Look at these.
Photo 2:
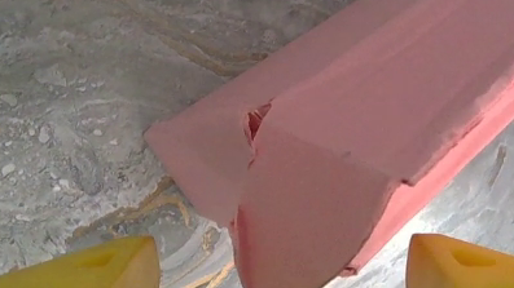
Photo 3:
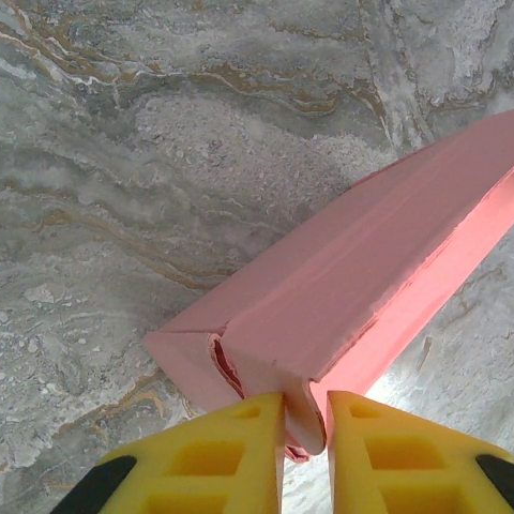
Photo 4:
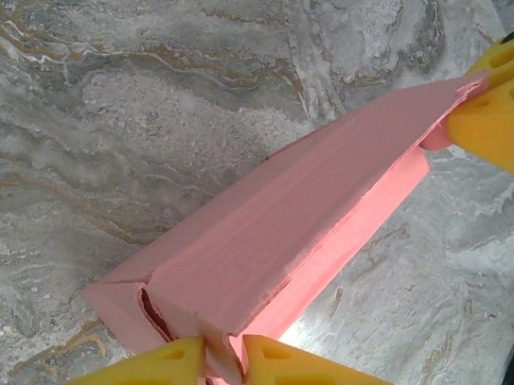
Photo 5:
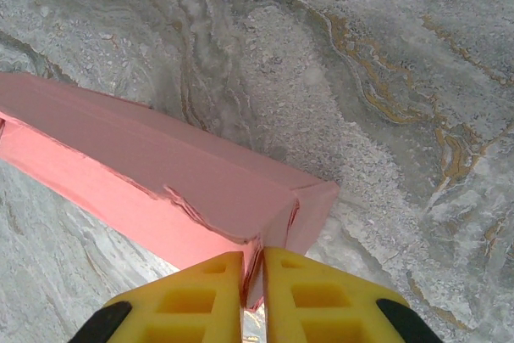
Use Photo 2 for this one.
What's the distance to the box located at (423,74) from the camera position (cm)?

9.7

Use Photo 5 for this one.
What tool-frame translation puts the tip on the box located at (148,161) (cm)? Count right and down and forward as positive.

[-3.7, -1.5, 3.4]

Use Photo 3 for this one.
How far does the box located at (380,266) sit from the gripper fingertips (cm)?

4.5

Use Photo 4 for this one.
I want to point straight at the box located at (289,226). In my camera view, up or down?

up

